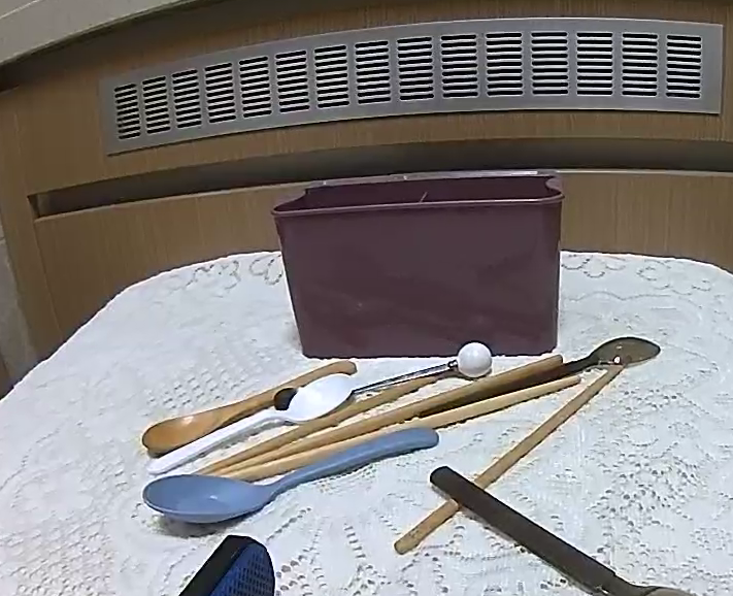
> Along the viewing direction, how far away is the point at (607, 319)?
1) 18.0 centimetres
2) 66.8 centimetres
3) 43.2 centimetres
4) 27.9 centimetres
3
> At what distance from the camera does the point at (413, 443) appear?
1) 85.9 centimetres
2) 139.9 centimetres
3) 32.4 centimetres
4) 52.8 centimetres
3
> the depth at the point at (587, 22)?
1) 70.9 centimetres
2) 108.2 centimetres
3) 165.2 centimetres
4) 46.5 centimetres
4
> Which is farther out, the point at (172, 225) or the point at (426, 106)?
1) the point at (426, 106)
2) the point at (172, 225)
2
